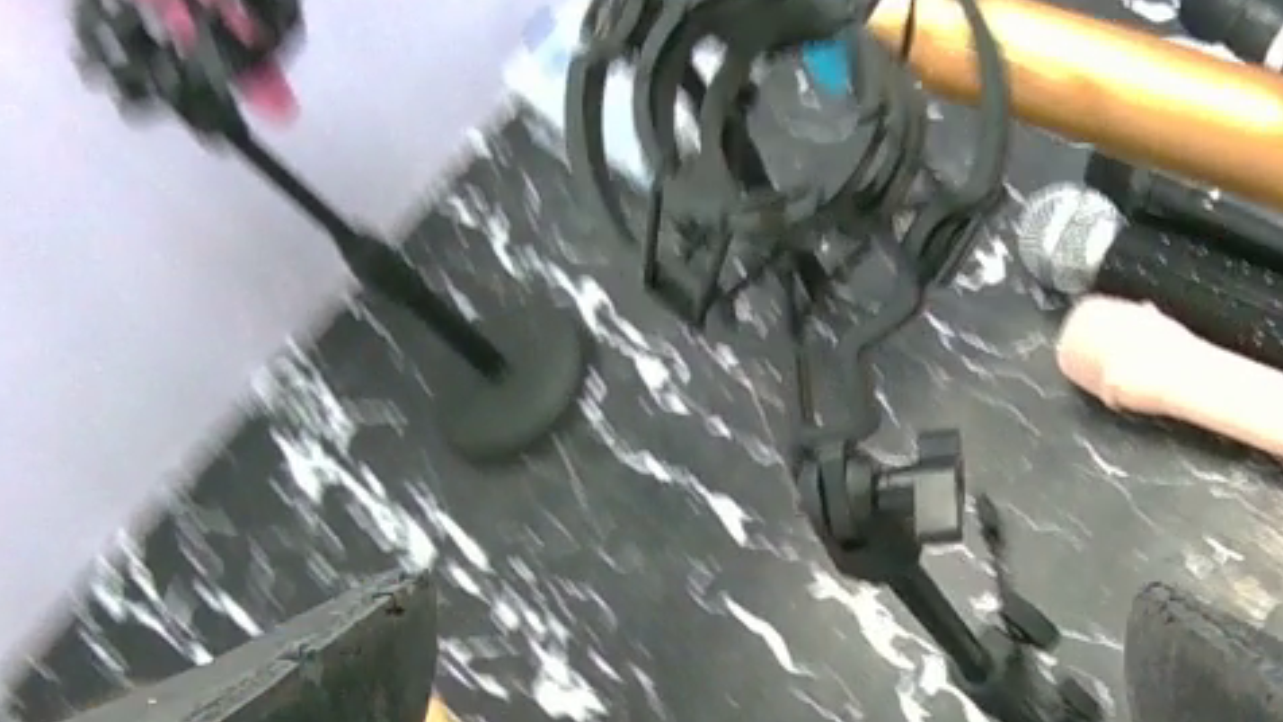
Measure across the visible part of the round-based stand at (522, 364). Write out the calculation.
True span ≈ 10.5 cm
Edge pixels: (467, 459), (556, 308)
Apparent span = √((556 − 467)² + (459 − 308)²) = 175 px
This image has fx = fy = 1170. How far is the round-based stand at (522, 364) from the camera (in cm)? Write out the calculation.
Depth = focal length × true span / apparent span = 1170 × 10.5 / 175 = 70.2 cm
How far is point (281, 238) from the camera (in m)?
0.751
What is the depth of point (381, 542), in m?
0.691
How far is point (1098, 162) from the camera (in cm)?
58.3
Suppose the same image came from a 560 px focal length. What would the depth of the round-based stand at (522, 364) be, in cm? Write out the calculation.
Depth = focal length × true span / apparent span = 560 × 10.5 / 175 = 33.6 cm
